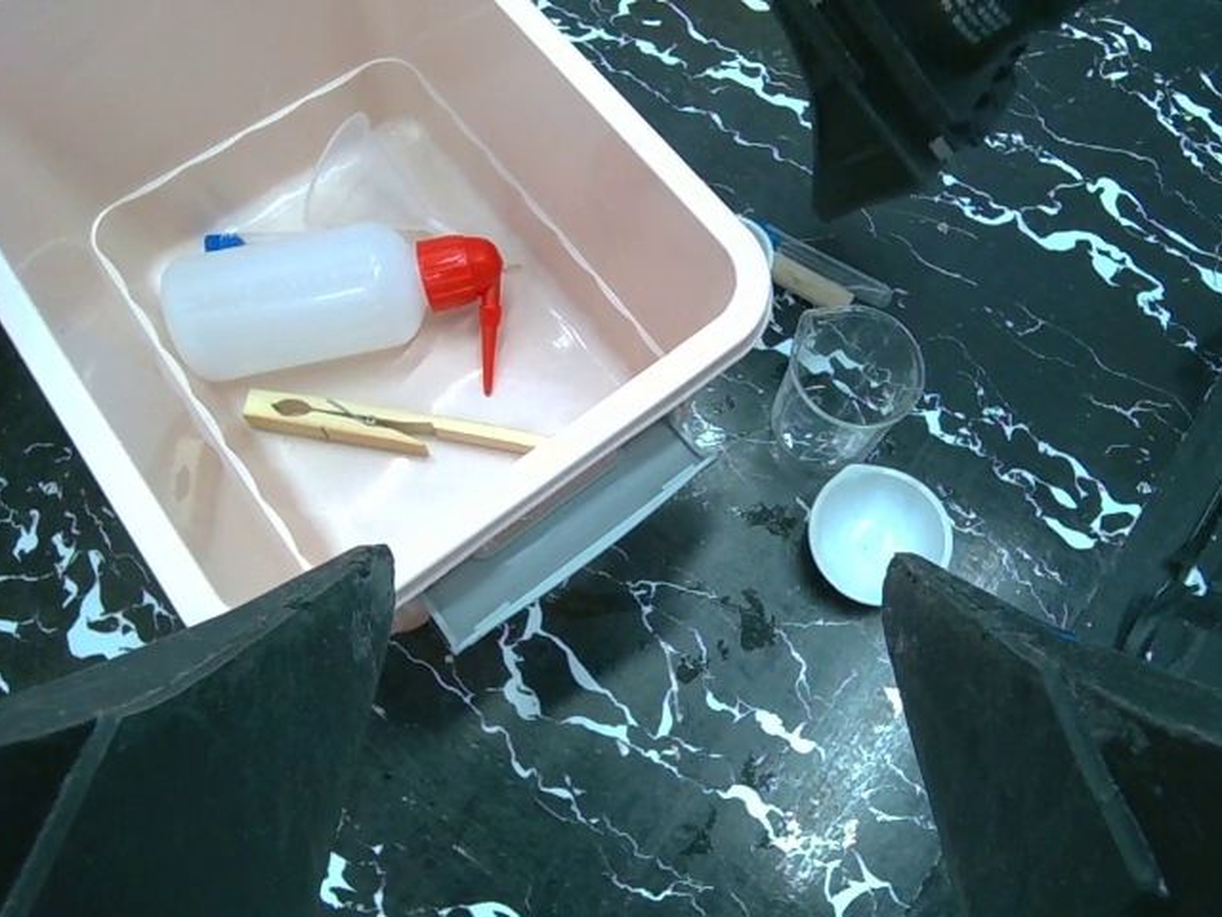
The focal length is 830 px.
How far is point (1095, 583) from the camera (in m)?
0.39
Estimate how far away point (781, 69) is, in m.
0.49
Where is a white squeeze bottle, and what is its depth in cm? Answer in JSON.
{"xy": [316, 297], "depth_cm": 37.3}
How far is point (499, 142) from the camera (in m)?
0.39
